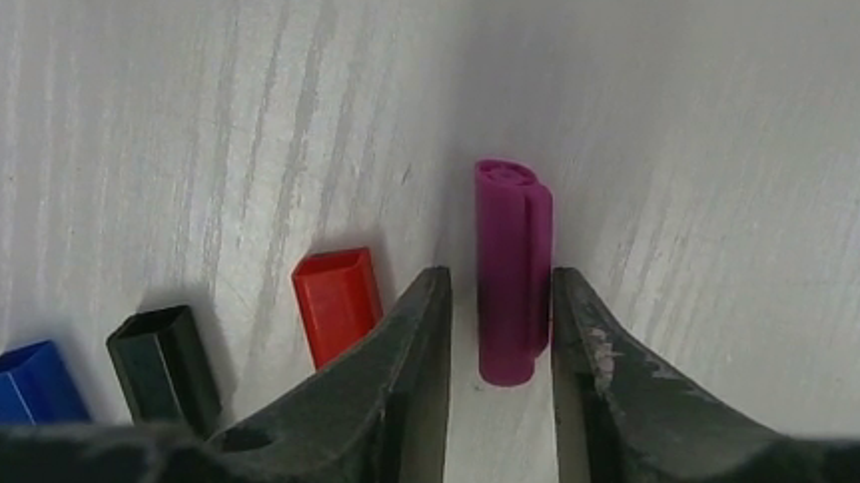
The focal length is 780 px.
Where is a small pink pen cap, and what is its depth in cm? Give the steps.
Pixel: (513, 204)
Edges: (513, 164), (513, 384)
Size in the image = 384 - 164 = 220 px
True size ≈ 4.2 cm
Depth = focal length · true size / size in the image = 780 · 4.2 / 220 = 14.9 cm
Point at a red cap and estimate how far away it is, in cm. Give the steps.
Pixel: (336, 290)
Edges: (303, 315), (378, 295)
Size in the image = √((378 - 303)² + (315 - 295)²) = 78 px
True size ≈ 1.4 cm
Depth = focal length · true size / size in the image = 780 · 1.4 / 78 = 14.0 cm
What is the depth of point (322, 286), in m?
0.139
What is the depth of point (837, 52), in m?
0.142
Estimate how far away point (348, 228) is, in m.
0.146
